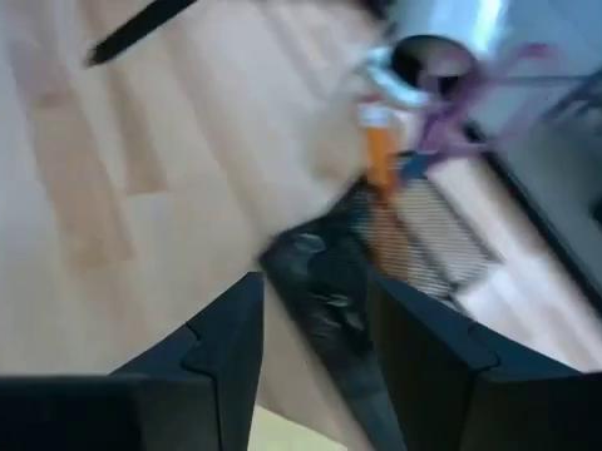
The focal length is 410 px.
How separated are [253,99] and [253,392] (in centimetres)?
36.5

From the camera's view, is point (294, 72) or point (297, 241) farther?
point (294, 72)

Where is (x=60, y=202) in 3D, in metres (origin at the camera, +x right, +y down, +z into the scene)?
(-0.166, -0.016, 0.274)

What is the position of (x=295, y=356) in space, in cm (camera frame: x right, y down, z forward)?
(-0.4, 9.3, 29.1)

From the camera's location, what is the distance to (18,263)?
0.796 ft

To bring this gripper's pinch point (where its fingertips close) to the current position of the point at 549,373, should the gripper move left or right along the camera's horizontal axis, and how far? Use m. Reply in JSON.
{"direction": "right", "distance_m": 0.029}

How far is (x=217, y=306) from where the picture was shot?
8.2 cm

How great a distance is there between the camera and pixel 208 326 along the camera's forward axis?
73mm

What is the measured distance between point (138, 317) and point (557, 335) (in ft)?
1.329

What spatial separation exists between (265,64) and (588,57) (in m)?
3.985

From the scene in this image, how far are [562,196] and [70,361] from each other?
8.499ft

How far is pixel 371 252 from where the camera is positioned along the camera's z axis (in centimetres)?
31.6

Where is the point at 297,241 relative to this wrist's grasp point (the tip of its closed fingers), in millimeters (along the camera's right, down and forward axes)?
(-9, -6, 202)

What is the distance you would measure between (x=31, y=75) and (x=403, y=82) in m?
0.388

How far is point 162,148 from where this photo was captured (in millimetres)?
334

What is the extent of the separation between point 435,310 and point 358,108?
43.0cm

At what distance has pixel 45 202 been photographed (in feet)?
0.884

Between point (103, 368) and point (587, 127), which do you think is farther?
point (587, 127)

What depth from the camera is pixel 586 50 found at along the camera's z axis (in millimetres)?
3437

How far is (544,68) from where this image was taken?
313.0 centimetres

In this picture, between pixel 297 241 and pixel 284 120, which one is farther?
pixel 284 120

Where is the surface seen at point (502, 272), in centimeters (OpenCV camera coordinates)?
(21.2, 5.0, 43.8)

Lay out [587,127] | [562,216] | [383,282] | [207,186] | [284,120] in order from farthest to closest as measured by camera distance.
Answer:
1. [587,127]
2. [562,216]
3. [284,120]
4. [207,186]
5. [383,282]

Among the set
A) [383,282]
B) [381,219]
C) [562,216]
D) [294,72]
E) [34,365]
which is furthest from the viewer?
[562,216]

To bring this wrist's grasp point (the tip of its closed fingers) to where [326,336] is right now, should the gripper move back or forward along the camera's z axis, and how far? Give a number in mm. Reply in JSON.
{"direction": "forward", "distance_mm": 182}

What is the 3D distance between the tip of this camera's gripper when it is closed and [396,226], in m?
0.193

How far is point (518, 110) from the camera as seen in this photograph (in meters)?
2.610
